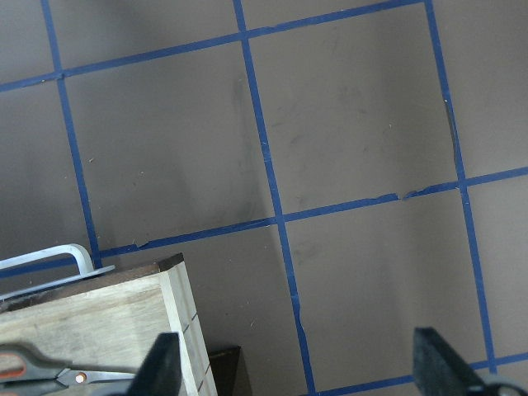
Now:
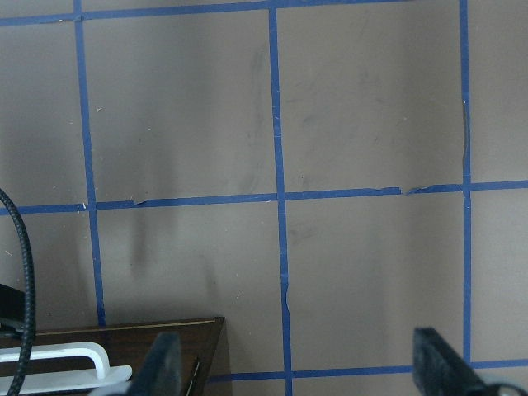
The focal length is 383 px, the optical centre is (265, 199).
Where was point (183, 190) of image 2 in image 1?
[183, 226]
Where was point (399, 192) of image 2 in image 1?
[396, 198]
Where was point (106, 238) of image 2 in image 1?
hidden
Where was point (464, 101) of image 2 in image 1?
[446, 100]
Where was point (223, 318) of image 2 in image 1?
[239, 348]
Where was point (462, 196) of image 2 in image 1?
[459, 193]
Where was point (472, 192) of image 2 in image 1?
[468, 188]
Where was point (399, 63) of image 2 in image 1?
[376, 72]
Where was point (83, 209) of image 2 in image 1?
hidden
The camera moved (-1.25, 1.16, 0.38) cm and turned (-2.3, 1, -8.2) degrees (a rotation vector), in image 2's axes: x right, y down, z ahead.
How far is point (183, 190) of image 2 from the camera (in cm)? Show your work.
In image 1: (183, 226)
Lens distortion: small
With the camera's turn undone = (183, 226) rotated by (2.3, -1, 8.2) degrees = (174, 198)
Disparity in x = 174 - 183 = -9 px, too small to triangulate
Estimated depth ~ 49.5 cm
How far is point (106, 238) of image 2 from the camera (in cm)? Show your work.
In image 1: hidden, so can't triangulate
Estimated depth ~ 50.0 cm
